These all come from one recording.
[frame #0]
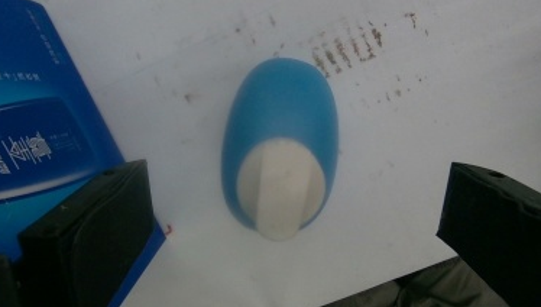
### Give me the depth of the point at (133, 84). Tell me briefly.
It's about 11.4 inches away.

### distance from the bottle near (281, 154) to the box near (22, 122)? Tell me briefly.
Around 7.2 inches.

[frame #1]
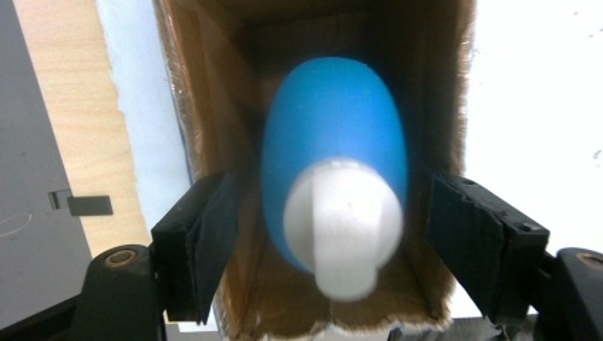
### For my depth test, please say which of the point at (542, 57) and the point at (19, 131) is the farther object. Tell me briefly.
The point at (19, 131), I'd say.

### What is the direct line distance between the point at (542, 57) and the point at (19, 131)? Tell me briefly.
Around 51.0 inches.

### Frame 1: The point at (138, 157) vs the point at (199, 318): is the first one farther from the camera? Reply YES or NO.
YES

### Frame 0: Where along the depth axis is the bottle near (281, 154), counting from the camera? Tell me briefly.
I'd say 4.7 inches.

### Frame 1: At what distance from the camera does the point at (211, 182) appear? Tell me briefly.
The camera is 3.6 inches from the point at (211, 182).

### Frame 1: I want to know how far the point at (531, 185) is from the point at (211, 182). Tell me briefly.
Just about 11.8 inches.

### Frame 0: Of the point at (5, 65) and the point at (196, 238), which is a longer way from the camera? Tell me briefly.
The point at (196, 238), by depth.

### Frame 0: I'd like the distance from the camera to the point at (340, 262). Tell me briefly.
The depth is 13.0 inches.

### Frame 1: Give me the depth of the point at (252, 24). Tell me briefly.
Looks like 9.1 inches.

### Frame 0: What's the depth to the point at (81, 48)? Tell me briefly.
Close to 11.1 inches.

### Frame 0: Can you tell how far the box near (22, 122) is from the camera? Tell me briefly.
Close to 7.7 inches.

